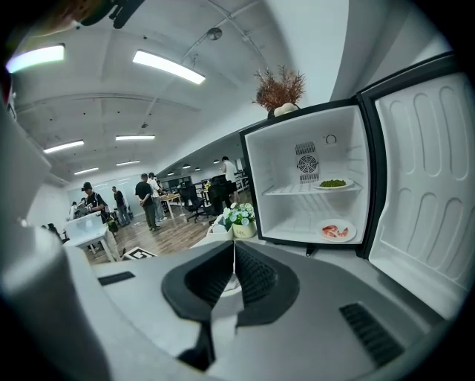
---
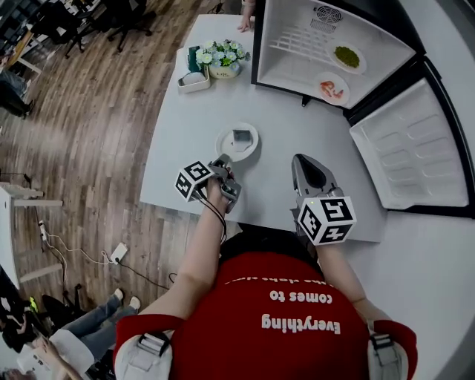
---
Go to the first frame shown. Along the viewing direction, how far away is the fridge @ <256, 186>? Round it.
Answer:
Around 0.4 metres.
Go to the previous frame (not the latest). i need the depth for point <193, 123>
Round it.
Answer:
Around 3.4 metres.
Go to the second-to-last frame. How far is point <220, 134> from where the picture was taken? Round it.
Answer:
Around 3.0 metres.
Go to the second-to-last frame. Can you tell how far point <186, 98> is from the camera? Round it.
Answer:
Around 2.4 metres.
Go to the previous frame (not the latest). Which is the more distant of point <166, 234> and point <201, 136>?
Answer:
Point <201, 136>.
